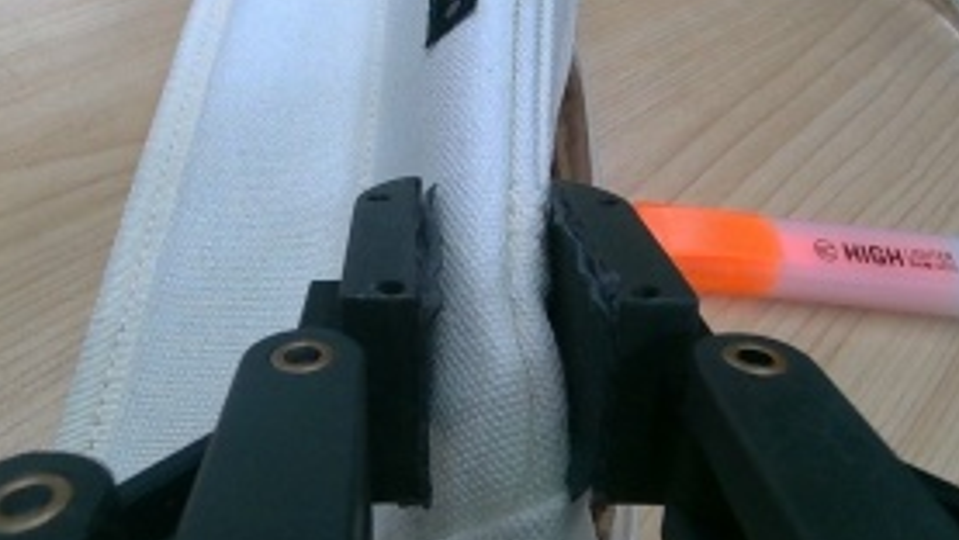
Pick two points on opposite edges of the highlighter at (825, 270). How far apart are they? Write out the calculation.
Real size ≈ 2.3 cm
Opposite edges: (822, 301), (830, 225)
Size in the image = sqrt((830 - 822)^2 + (301 - 225)^2) = 76 px
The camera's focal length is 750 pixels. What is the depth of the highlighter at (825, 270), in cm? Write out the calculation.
Depth = focal length * real size / size in the image = 750 * 2.3 / 76 = 22.7 cm
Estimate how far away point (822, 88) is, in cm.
27.6
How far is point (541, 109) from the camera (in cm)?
12.2
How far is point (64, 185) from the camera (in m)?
0.193
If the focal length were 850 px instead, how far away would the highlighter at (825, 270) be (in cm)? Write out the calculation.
Depth = focal length * real size / size in the image = 850 * 2.3 / 76 = 25.7 cm
